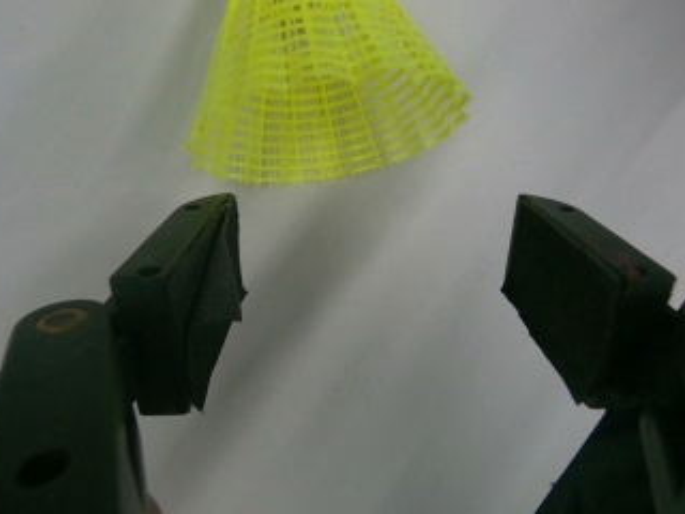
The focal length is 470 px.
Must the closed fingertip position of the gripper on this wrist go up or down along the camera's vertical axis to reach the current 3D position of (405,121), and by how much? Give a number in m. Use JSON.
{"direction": "up", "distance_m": 0.034}

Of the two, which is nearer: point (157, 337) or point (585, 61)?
point (157, 337)

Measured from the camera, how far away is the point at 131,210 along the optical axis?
5.24 inches

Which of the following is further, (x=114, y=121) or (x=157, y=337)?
(x=114, y=121)

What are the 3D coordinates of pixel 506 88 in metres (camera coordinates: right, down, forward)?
(0.054, -0.056, 0.152)

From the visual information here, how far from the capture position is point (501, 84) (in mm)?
151

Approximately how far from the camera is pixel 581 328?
3.27 inches

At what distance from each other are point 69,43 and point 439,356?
0.145 meters

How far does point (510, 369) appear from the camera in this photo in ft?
0.551

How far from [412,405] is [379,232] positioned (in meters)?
0.062

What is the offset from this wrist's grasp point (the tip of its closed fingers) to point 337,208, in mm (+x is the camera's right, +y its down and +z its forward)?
(-9, -11, 38)

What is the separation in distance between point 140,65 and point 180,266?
0.080 meters

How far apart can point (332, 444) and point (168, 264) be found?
0.347 feet

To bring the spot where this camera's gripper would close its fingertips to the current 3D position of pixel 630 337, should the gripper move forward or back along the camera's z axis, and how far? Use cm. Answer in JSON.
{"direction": "back", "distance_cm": 3.1}

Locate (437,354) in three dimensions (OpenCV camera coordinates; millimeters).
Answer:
(33, 34, 161)

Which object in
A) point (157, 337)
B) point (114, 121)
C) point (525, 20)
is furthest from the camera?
point (525, 20)

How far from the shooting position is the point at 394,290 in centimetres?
15.4

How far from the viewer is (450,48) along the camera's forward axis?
0.146m

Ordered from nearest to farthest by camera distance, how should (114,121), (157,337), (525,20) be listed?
(157,337) → (114,121) → (525,20)

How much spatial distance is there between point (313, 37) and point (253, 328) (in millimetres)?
89

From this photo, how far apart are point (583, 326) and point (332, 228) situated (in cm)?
8.2

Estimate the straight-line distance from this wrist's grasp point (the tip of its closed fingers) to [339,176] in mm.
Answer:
39

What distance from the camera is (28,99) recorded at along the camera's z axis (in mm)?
123

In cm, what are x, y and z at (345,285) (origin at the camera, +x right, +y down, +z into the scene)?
(0.1, 0.9, 15.0)

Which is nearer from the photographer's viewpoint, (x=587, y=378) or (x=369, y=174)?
(x=587, y=378)

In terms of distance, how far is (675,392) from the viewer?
0.069m

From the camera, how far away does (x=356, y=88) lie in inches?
5.20
